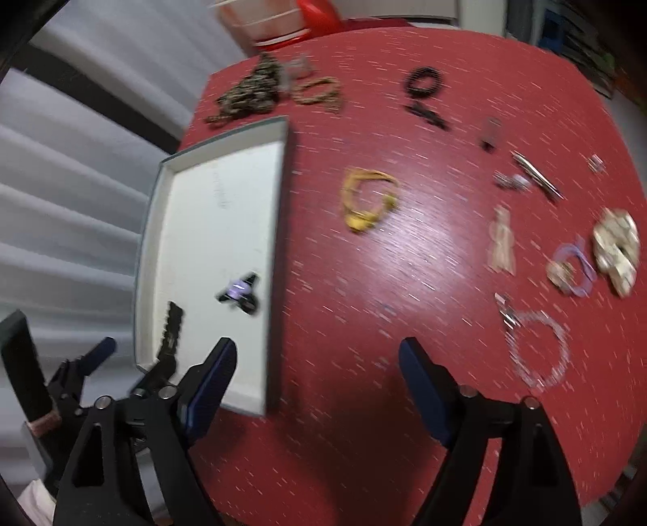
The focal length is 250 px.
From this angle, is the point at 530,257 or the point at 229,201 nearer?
the point at 530,257

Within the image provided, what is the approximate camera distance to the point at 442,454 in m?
0.156

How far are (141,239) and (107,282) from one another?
0.174m

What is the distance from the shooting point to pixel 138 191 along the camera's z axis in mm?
403

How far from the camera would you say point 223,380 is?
0.094m

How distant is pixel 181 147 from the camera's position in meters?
0.325

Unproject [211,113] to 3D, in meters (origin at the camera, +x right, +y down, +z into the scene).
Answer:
(-0.174, -0.269, 0.320)

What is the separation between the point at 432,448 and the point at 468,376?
0.231 feet

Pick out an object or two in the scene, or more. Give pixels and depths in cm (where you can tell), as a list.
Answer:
- cream bow [617, 250]
- black scalloped hair clip [171, 327]: 25.9 cm
- leopard-print scrunchie [250, 94]: 25.4 cm
- purple charm [240, 292]: 20.8 cm
- clear bead bracelet [538, 348]
- black bracelet [422, 82]

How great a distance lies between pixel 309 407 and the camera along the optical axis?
201 millimetres

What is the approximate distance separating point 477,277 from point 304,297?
0.149 metres

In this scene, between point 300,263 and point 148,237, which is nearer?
point 300,263

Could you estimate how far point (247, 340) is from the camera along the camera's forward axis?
0.226m

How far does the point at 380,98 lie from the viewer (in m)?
0.224

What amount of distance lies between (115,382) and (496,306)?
0.678m

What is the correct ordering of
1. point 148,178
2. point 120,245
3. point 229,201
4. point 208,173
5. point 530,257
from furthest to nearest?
point 148,178 > point 120,245 > point 208,173 > point 229,201 > point 530,257

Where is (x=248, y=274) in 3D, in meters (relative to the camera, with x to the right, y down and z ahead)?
(-0.066, -0.003, 0.235)

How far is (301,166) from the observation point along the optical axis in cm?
24.0
